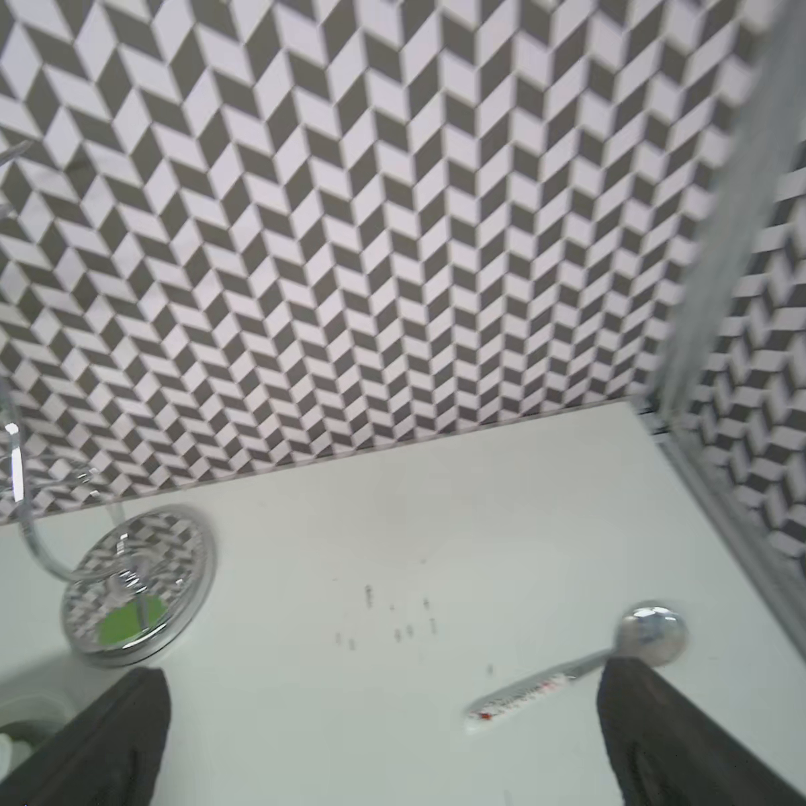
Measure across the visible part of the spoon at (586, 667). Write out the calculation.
True size: about 18.5 cm
Edges: (470, 726), (683, 619)
Apparent size = sqrt((683 - 470)^2 + (726 - 619)^2) = 238 px
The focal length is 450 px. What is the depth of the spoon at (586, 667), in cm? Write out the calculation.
Depth = focal length * true size / apparent size = 450 * 18.5 / 238 = 35.0 cm
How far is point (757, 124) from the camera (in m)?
0.346
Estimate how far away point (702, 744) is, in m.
0.064
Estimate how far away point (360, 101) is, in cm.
32.4
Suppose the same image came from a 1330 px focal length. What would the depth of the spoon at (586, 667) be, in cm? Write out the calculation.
Depth = focal length * true size / apparent size = 1330 * 18.5 / 238 = 103.4 cm
